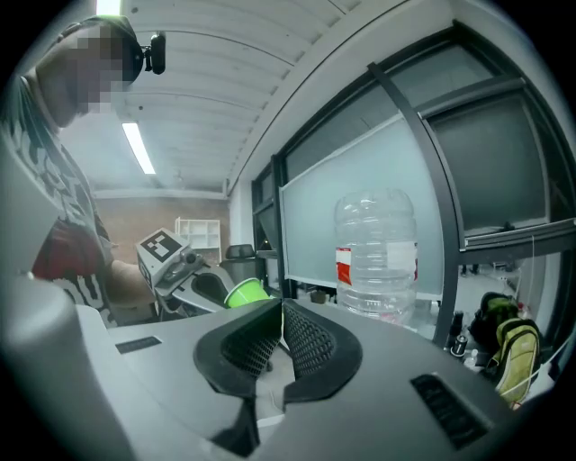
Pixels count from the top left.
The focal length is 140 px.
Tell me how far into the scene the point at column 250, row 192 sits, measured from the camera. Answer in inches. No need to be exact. Estimated at 104 in.
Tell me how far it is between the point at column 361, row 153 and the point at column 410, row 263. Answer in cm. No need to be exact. Roughly 100 cm.
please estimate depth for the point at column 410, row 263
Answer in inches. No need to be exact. 10 in or so.
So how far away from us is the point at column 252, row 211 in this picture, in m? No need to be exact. Roughly 2.59 m from the viewpoint.
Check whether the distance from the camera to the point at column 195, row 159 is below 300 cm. Yep
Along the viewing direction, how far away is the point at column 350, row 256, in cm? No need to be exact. It's about 33 cm away.
